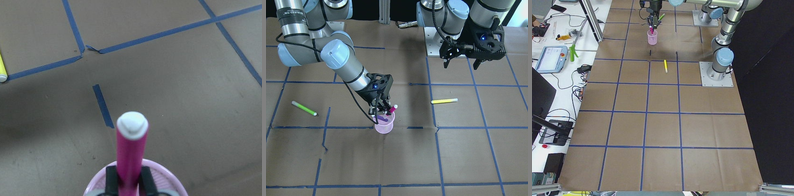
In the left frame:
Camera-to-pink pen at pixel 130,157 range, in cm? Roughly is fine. Maybe 12 centimeters.
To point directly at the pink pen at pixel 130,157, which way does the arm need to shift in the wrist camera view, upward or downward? It has to go up to point at the pink pen at pixel 130,157.
